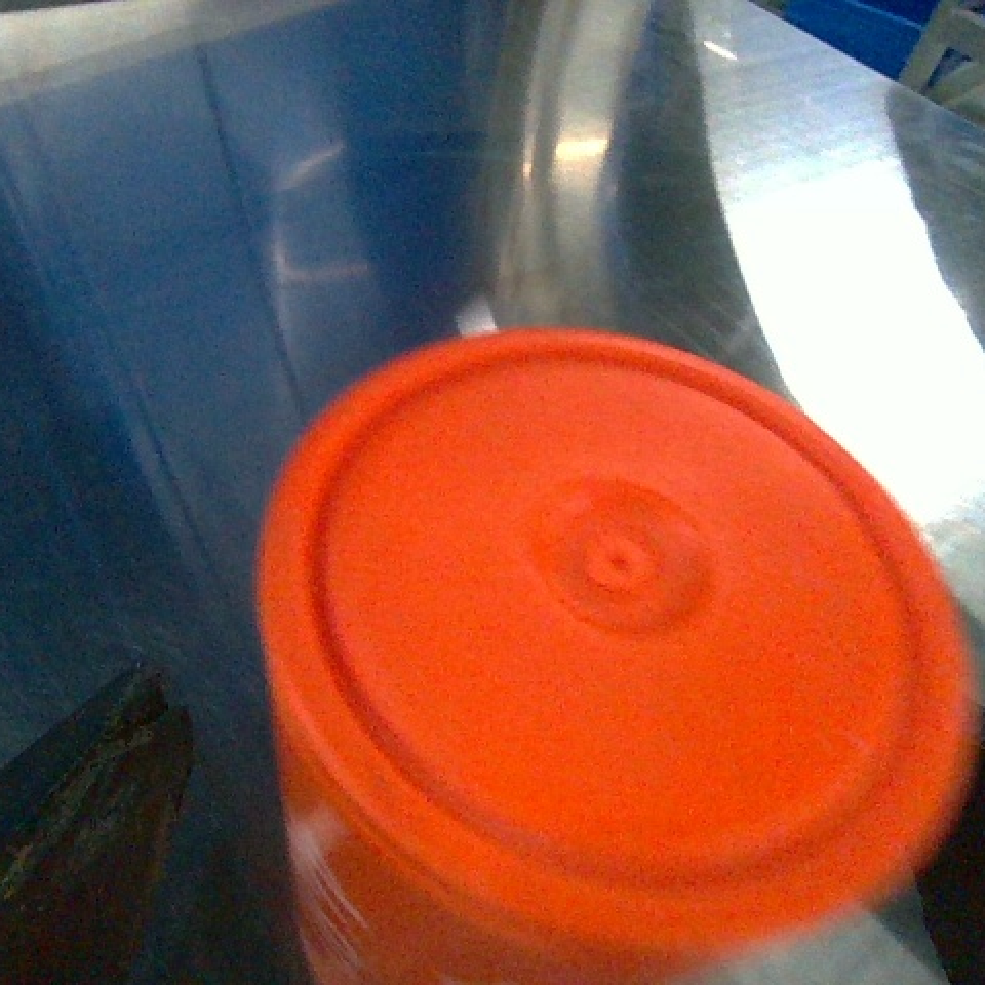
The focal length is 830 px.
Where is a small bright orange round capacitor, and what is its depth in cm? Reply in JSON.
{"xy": [620, 665], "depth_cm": 5.9}
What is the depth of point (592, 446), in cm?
6.5
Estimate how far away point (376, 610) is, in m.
0.059
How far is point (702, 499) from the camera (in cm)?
6.4
